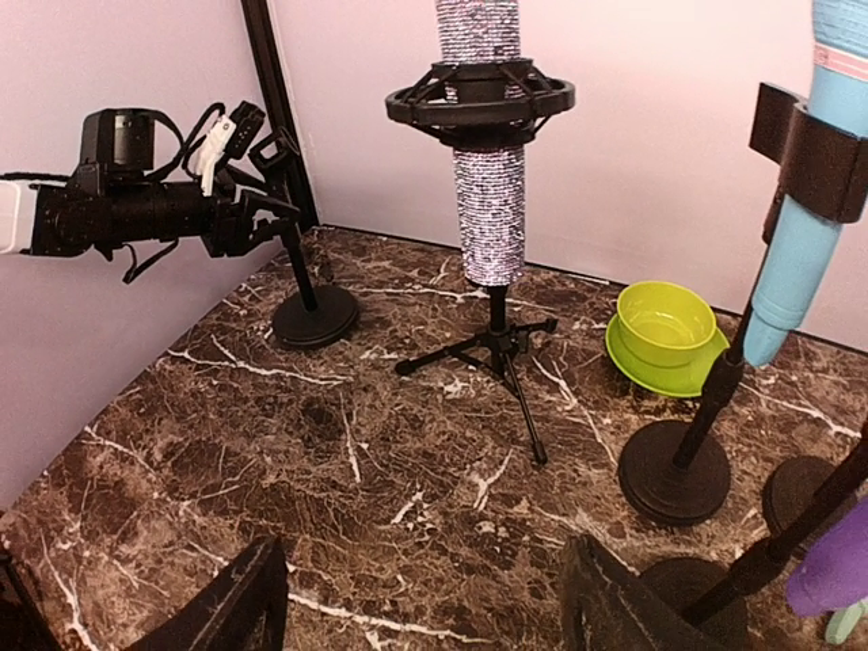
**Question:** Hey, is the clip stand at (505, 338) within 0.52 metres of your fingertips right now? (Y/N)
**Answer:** Y

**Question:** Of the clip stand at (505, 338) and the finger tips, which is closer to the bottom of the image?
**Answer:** The finger tips are nearer the bottom of the image than the clip stand at (505, 338).

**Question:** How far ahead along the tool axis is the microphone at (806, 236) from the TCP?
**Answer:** Roughly 0.099 metres ahead of the tips.

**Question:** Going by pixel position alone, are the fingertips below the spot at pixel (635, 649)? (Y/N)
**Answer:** N.

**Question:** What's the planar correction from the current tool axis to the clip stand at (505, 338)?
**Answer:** Move the gripper 0.075 metres right and 0.104 metres down.

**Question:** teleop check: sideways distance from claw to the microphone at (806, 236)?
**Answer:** Just about 0.174 metres right.

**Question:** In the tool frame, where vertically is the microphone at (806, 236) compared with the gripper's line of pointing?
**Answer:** Jog 0.056 metres up.

